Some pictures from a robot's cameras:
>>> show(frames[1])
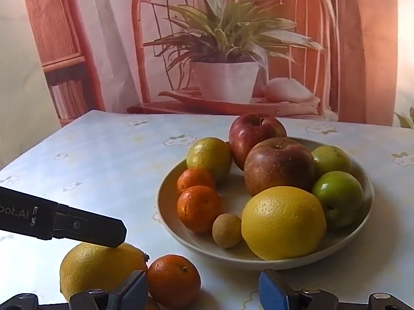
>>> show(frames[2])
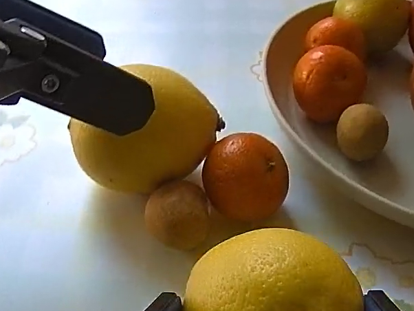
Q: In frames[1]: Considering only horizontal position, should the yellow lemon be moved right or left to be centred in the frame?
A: left
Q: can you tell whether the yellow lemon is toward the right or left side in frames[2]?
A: right
